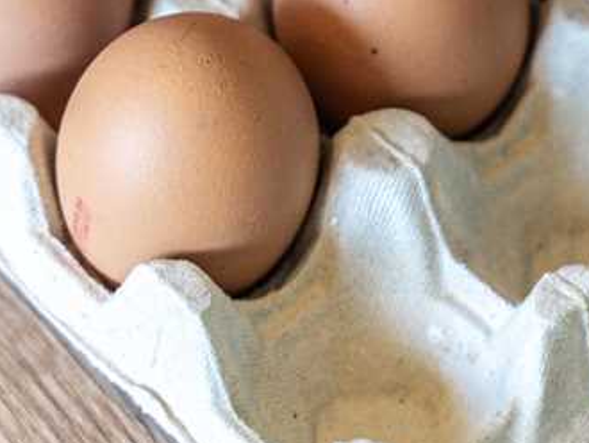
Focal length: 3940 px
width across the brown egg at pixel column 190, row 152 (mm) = 46
